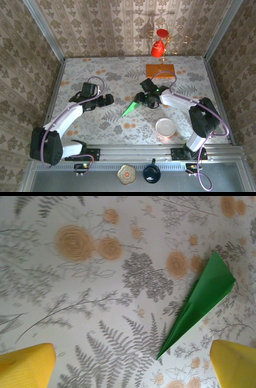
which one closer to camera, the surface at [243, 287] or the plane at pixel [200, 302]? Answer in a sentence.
Between the plane at pixel [200, 302] and the surface at [243, 287], the nearer to the camera turns out to be the plane at pixel [200, 302].

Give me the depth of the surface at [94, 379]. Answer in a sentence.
The surface at [94, 379] lies at roughly 18.1 centimetres from the camera.

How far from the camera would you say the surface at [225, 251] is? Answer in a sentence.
The camera sees the surface at [225, 251] at a depth of 28.6 centimetres.

